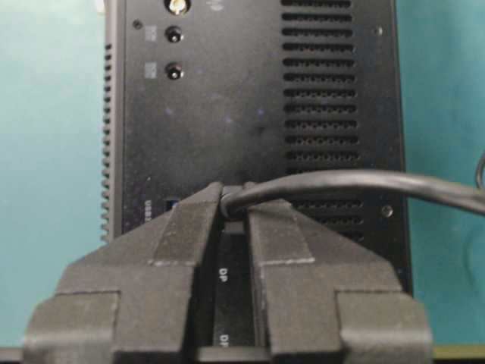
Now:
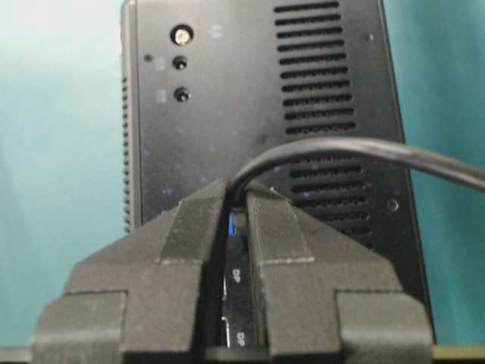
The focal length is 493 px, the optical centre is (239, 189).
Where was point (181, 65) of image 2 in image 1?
[174, 37]
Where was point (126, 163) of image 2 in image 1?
[106, 142]
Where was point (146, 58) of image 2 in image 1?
[135, 23]
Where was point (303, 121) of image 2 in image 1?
[303, 115]
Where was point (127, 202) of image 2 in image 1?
[106, 186]
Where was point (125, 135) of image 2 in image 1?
[106, 110]
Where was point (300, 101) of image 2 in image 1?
[301, 93]
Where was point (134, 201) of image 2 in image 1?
[115, 187]
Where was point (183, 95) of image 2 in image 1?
[174, 72]
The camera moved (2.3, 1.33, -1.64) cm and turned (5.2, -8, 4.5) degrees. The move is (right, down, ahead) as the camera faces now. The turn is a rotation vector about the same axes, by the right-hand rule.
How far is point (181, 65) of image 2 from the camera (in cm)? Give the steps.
Same point in image 1: (174, 37)
Lens distortion: small
Corrected for the turn = (174, 37) rotated by (-5.2, 8, -4.5) degrees = (234, 89)
Shift in x = 234 − 181 = 53 px
Pixels from centre = 234 − 239 = -5 px
Depth = (focal length × move right − pixels from centre × move ahead) / shift = (493 × 2.3 − (-5) × (-1.64)) / 53 = (1133.9 − 8.2) / 53 = 1125.7 / 53 = 21.2 cm
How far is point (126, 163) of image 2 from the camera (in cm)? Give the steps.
Same point in image 1: (106, 142)
Lens distortion: small
Corrected for the turn = (106, 142) rotated by (-5.2, 8, -4.5) degrees = (177, 195)
Shift in x = 177 − 126 = 51 px
Pixels from centre = 177 − 239 = -62 px
Depth = (focal length × move right − pixels from centre × move ahead) / shift = (493 × 2.3 − (-62) × (-1.64)) / 51 = (1133.9 − 101.68) / 51 = 1032.22 / 51 = 20.2 cm
